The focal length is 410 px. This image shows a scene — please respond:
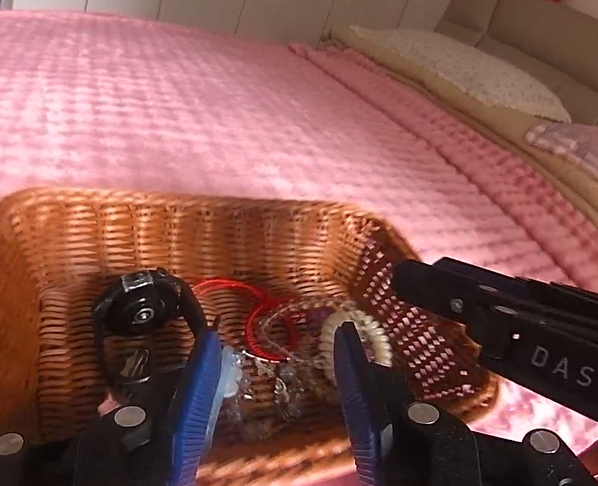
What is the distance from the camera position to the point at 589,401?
84mm

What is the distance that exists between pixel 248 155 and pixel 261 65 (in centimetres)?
55.0

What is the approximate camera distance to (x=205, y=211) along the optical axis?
27.2 cm

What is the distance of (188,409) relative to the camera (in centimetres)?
8.7

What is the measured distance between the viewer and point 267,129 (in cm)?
57.7

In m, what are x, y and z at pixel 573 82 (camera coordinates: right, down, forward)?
(1.020, -0.581, 1.181)

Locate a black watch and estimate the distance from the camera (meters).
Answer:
(143, 312), 0.203 meters

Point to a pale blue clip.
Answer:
[229,379]

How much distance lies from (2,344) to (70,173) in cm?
22.7

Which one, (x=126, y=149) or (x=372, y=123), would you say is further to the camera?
(x=372, y=123)

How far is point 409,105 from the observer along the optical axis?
0.992m

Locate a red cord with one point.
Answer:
(249,337)

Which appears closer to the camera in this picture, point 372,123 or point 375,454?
point 375,454

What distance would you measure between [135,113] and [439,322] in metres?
0.432

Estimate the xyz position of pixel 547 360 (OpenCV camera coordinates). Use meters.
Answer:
(0.068, 0.032, 0.094)

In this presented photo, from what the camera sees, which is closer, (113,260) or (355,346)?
(355,346)

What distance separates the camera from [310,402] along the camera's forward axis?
0.227m

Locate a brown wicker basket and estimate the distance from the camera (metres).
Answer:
(159,229), 0.261 metres

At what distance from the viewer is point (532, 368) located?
3.84 inches

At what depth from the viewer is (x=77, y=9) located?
142.9 centimetres

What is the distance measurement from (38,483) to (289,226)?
10.22 inches
